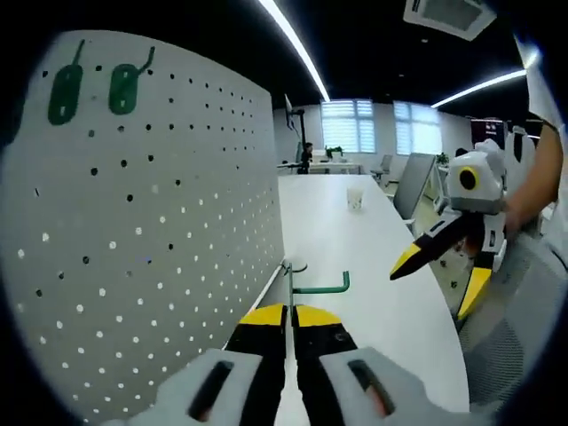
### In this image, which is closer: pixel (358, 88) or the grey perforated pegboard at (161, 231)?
grey perforated pegboard at (161, 231)

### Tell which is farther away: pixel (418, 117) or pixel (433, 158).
pixel (418, 117)

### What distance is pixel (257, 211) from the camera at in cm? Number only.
30

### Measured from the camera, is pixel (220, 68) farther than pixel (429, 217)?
No

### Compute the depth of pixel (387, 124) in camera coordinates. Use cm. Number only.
466

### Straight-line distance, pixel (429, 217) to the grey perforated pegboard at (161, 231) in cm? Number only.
335

